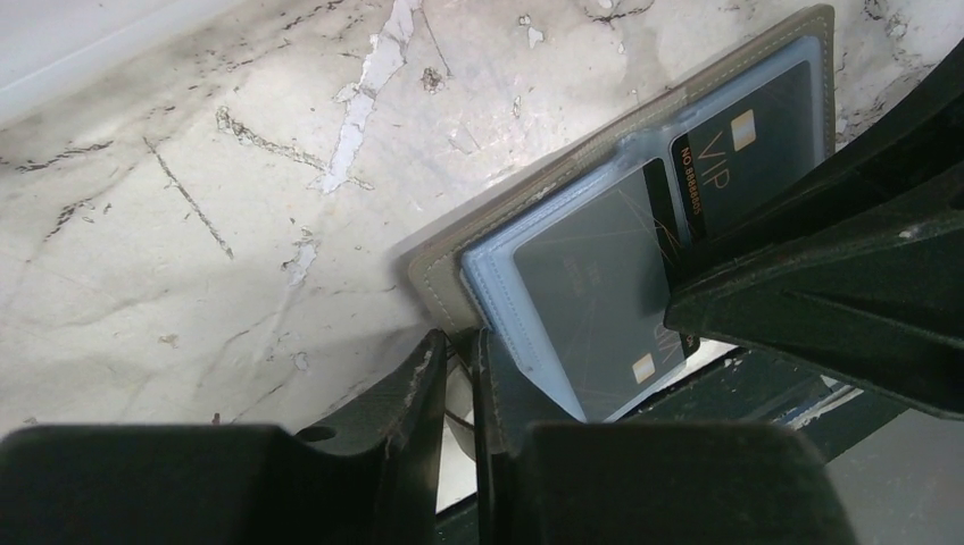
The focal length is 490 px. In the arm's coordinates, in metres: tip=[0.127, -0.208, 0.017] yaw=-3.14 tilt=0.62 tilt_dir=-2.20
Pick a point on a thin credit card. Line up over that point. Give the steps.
Thin credit card: pixel (745, 153)
Going straight down, the gripper lands at: (453, 328)
Error right in the image ≈ 0.096 m
Error up in the image ≈ 0.052 m
Image right, in the arm's axes = (cos(yaw), sin(yaw)) = (cos(-3.14), sin(-3.14)) = (-1.000, -0.002)
Image up, in the arm's axes = (-sin(yaw), cos(yaw)) = (0.002, -1.000)
Move = error right * image right + error up * image up = 0.096 * (-1.000, -0.002) + 0.052 * (0.002, -1.000) = (-0.096, -0.052) m
New position = tip + move = (0.127, -0.208) + (-0.096, -0.052) = (0.031, -0.260) m
Distance to move = sqrt((-0.096)^2 + (-0.052)^2) = 0.109 m
Lined up already (within 0.02 m)? 0.109 >= 0.02, so no
